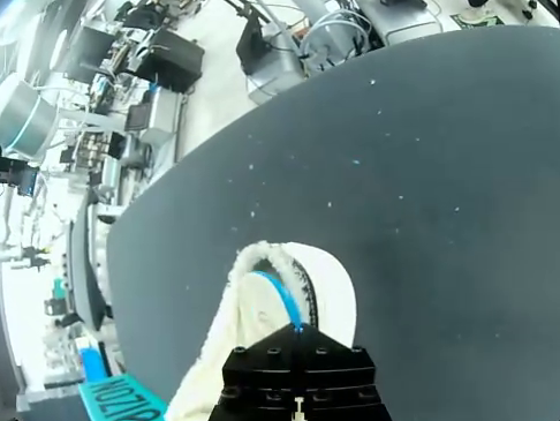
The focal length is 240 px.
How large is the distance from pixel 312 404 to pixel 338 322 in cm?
7.2

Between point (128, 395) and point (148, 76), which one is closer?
point (128, 395)

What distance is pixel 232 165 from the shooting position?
23.7cm

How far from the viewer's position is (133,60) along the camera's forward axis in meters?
1.566

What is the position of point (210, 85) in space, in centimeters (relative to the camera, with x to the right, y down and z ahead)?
(-55.6, -99.3, 169.7)

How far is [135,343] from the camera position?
380mm

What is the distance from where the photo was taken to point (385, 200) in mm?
146

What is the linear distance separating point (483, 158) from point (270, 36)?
3.599ft

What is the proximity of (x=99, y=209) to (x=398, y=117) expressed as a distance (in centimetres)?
135.9

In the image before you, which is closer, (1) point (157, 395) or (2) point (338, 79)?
(2) point (338, 79)

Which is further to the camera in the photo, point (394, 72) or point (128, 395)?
point (128, 395)

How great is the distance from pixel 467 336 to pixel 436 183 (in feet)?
0.318

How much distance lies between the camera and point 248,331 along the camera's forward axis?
0.133 metres

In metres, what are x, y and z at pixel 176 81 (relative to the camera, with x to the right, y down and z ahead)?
(-0.909, -1.152, 1.791)

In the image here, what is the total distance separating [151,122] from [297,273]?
1.938 metres

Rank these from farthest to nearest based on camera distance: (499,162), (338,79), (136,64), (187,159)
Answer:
(136,64) > (187,159) > (338,79) > (499,162)

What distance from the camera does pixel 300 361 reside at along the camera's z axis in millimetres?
73

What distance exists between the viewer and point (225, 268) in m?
0.225

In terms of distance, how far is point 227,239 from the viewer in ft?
0.747

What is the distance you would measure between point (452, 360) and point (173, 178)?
359mm

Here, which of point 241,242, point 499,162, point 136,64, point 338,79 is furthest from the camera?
point 136,64

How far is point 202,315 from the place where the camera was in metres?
0.243

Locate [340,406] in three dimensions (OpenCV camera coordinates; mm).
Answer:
(19, 62, 57)
